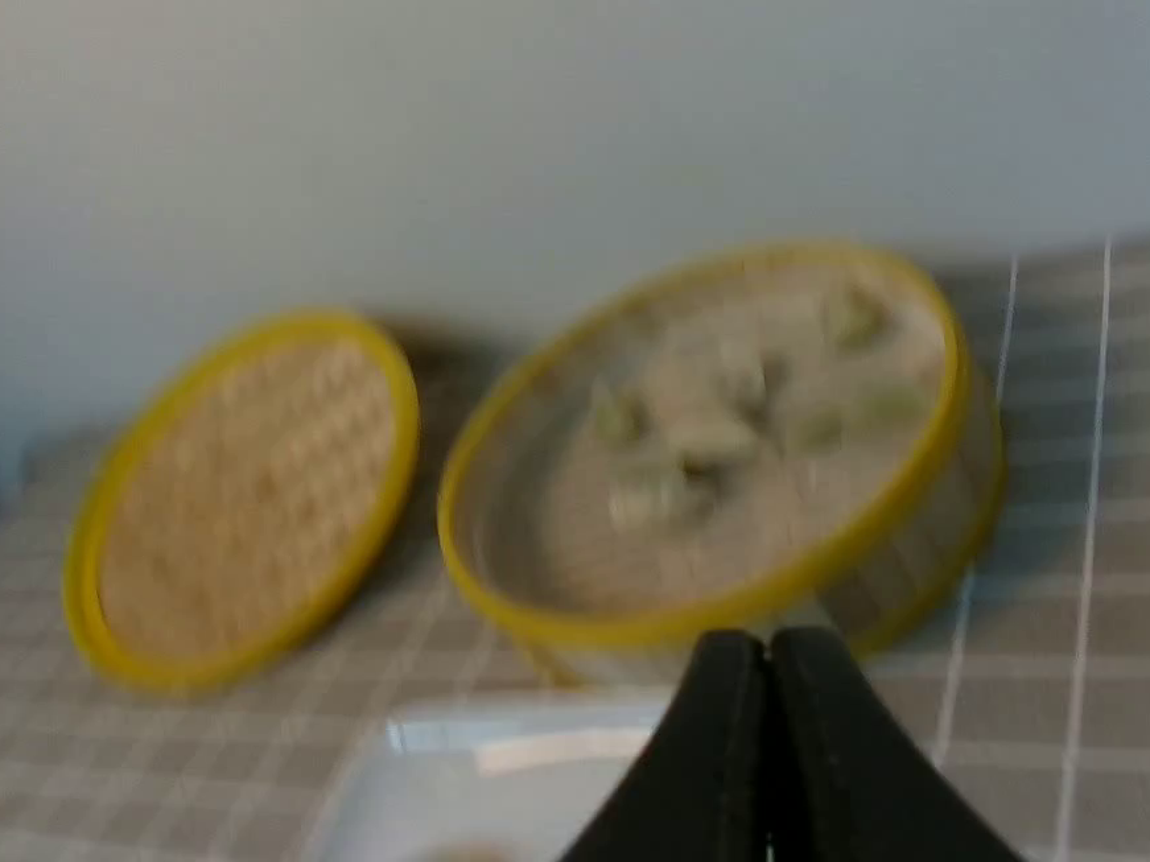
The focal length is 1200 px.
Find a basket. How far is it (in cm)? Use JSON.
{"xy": [845, 556], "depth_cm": 45.4}
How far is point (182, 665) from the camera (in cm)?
64.9
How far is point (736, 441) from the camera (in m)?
0.572
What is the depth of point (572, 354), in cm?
64.4
